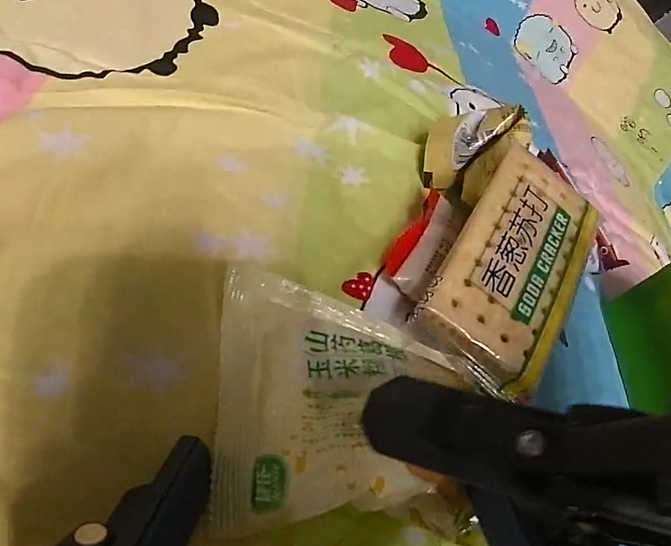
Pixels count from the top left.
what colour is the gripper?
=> mostly black
If I drew a straight line from the pale yellow-green corn snack packet @ (x=300, y=408) to the cartoon bedsheet @ (x=50, y=305), how long would it be? Use a full sentence.
=> The distance of the pale yellow-green corn snack packet @ (x=300, y=408) from the cartoon bedsheet @ (x=50, y=305) is about 77 mm.
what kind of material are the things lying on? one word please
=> fabric
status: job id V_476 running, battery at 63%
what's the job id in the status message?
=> the job id is V_476.
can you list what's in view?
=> snack packets, a patterned cloth, a black gripper
